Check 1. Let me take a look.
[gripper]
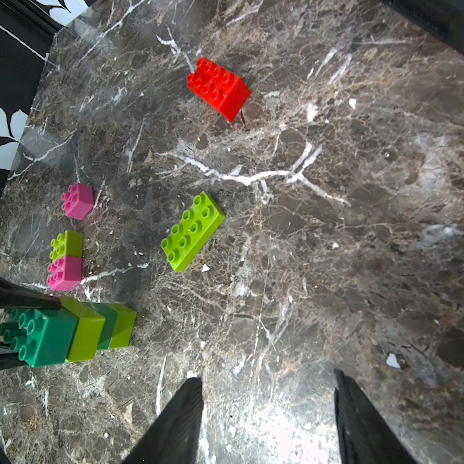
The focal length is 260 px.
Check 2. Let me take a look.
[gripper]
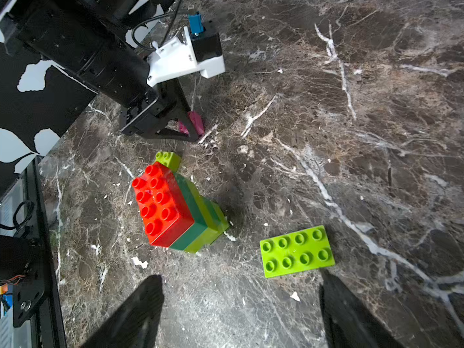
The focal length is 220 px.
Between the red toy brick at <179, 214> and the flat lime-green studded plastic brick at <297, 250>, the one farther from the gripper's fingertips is the flat lime-green studded plastic brick.
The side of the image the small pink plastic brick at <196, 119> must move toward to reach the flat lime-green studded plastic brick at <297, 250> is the right.
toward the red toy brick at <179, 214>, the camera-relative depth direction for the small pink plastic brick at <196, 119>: closer
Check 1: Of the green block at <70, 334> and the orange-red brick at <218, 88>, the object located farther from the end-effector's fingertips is the orange-red brick.
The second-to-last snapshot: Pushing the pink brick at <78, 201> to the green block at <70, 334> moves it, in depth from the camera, closer
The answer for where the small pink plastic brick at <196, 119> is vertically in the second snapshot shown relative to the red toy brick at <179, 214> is up.
